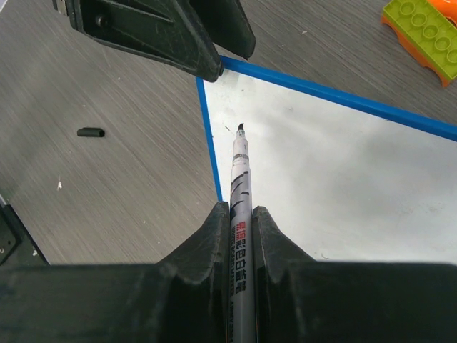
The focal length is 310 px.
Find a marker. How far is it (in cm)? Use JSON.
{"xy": [240, 306], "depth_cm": 9.3}
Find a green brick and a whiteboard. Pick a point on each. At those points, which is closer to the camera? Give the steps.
Green brick: at (425, 28), depth ≈ 29.0 cm
Whiteboard: at (378, 192), depth ≈ 19.9 cm
Comparison: 19.9 < 29.0
Answer: whiteboard
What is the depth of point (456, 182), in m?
0.17
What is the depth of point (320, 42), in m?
0.35
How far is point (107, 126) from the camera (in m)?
0.45
